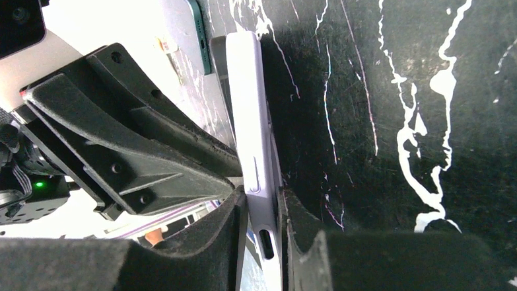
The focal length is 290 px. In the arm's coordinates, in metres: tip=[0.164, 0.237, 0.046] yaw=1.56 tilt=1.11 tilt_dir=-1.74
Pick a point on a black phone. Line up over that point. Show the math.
Black phone: at (20, 25)
Spot straight below the gripper: (314, 170)
Gap right in the picture ≈ -0.124 m
Gap up in the picture ≈ 0.061 m
Picture right, in the arm's axes = (cos(yaw), sin(yaw)) = (cos(1.56), sin(1.56)) = (0.011, 1.000)
Picture up, in the arm's axes = (-sin(yaw), cos(yaw)) = (-1.000, 0.011)
Move = gap right × picture right + gap up × picture up = -0.124 × (0.011, 1.000) + 0.061 × (-1.000, 0.011) = (-0.062, -0.123) m
Goal = tip + move = (0.164, 0.237) + (-0.062, -0.123) = (0.102, 0.114) m
Length of the move = √((-0.062)² + (-0.123)²) = 0.138 m
Already lined up (within 0.02 m)? 0.138 ≥ 0.02, so no
